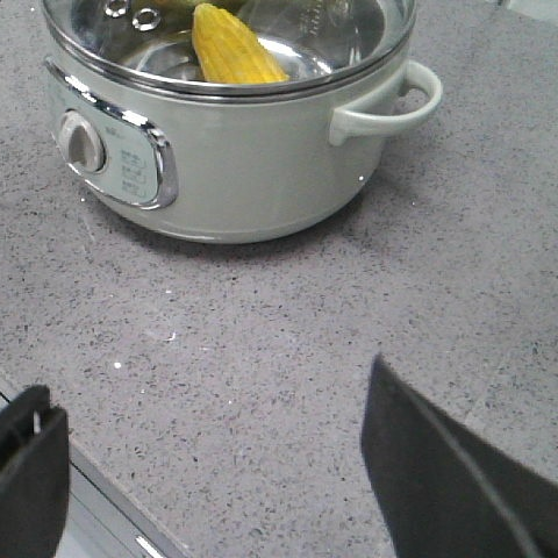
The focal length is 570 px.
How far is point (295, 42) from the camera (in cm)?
48.5
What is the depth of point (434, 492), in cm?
8.4
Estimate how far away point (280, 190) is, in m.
0.352
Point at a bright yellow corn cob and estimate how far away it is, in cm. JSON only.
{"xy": [231, 55], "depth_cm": 40.5}
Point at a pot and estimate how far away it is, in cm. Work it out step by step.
Position in the image: (202, 162)
Edge pixels: (50, 121), (423, 121)
Size in pixels = 423 − 50 = 373 px
Actual size ≈ 23.2 cm
Depth = focal length × actual size ÷ size in pixels = 570 × 23.2 ÷ 373 = 35.5 cm
